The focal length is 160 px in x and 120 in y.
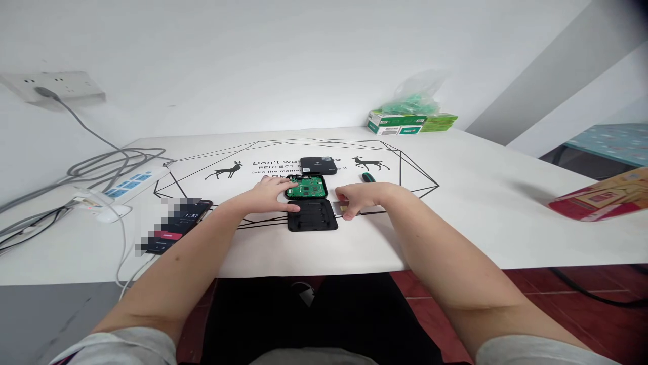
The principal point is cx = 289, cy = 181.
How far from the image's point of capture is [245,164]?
56.5cm

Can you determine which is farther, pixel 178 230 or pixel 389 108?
pixel 389 108

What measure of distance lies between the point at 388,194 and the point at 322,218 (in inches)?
5.88

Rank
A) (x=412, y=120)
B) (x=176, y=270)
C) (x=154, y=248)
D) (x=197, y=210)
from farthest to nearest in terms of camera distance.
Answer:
(x=412, y=120) → (x=197, y=210) → (x=154, y=248) → (x=176, y=270)

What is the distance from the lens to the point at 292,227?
33.8 cm

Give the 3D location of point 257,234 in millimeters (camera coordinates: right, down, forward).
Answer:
(-66, 145, 328)

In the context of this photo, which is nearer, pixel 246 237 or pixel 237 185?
pixel 246 237

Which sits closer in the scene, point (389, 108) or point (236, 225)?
point (236, 225)

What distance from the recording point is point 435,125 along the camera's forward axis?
708mm

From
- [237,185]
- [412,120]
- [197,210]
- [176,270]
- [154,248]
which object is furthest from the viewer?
[412,120]

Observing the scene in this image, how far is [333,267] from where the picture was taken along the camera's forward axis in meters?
0.281

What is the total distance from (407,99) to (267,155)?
0.692 m

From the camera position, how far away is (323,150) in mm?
618

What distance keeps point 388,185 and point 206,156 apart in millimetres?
622

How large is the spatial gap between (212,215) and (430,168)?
62.7cm

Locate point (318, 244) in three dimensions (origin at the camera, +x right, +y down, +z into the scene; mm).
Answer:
(56, 160, 308)

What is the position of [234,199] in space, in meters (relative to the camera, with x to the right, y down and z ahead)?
(-0.105, 0.047, 0.308)

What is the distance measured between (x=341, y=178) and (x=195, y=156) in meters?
0.562

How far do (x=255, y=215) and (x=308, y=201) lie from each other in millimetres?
137

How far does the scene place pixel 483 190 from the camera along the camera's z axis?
0.395 m

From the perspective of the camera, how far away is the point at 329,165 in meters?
0.500

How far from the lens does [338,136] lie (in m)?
0.718

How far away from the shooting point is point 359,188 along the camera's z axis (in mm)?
315
